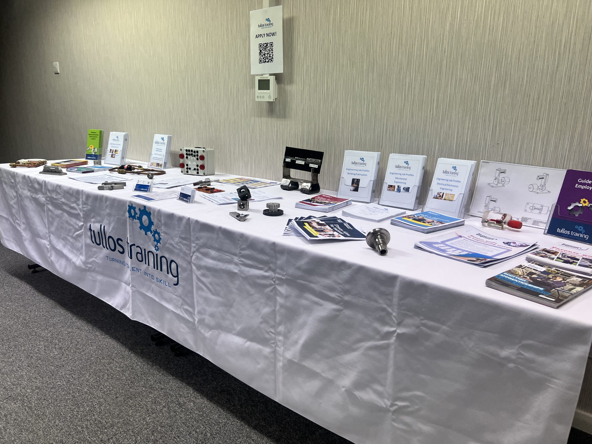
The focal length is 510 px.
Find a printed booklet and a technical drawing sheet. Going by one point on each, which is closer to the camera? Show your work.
Printed booklet: pixel (475, 247), depth ≈ 142.5 cm
Technical drawing sheet: pixel (517, 191), depth ≈ 163.2 cm
Compare the depths: 142.5 < 163.2
Closer: printed booklet
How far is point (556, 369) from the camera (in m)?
1.107
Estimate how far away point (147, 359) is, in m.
1.991
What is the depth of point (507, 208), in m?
1.655
